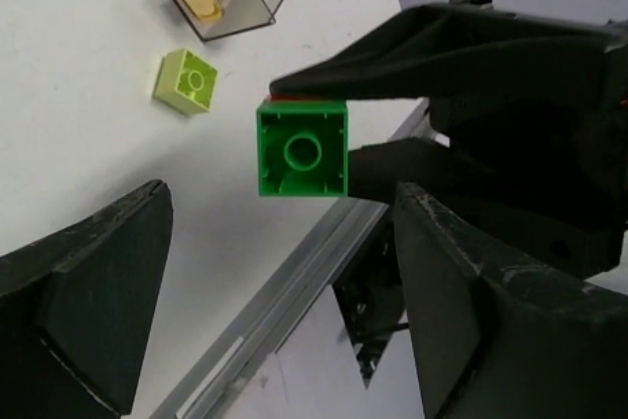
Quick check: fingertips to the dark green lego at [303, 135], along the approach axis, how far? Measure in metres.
0.036 m

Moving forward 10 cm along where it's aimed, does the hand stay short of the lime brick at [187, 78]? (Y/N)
Y

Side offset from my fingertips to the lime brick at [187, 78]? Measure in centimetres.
6.9 cm left

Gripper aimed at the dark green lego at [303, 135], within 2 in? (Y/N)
Y

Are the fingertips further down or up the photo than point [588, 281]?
up

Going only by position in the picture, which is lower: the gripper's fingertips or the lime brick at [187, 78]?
the gripper's fingertips

